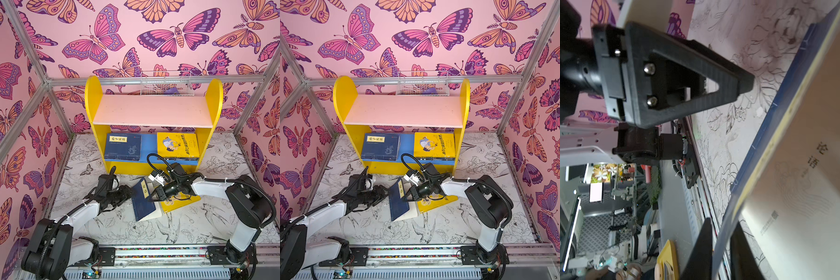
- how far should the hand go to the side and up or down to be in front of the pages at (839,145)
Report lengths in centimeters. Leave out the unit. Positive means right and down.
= [+9.2, -2.8]
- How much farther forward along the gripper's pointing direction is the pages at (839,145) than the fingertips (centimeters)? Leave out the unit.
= 4.1
